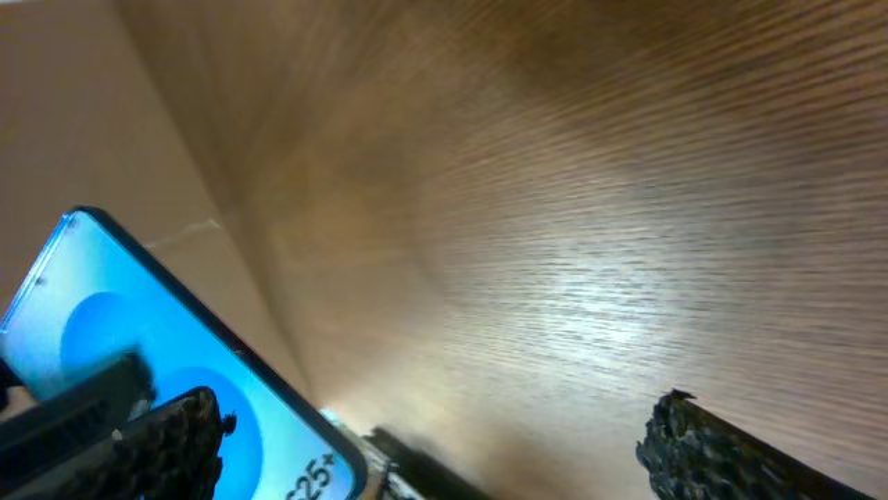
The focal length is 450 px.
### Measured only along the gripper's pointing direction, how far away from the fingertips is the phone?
about 0.073 meters

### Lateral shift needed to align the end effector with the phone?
left: 0.129 meters

